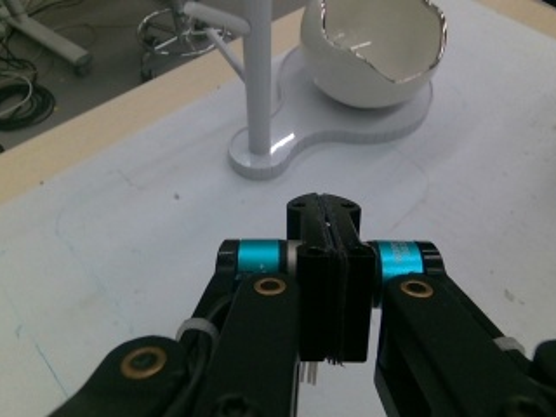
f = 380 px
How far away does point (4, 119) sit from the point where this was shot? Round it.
127 cm
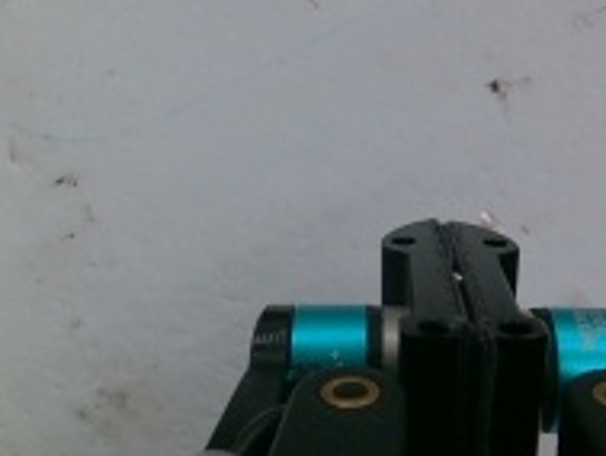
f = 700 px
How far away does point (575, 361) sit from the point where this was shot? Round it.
8 cm
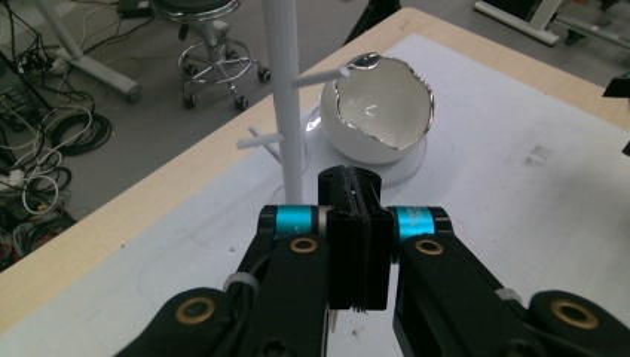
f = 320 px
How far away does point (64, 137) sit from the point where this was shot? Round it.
129 cm
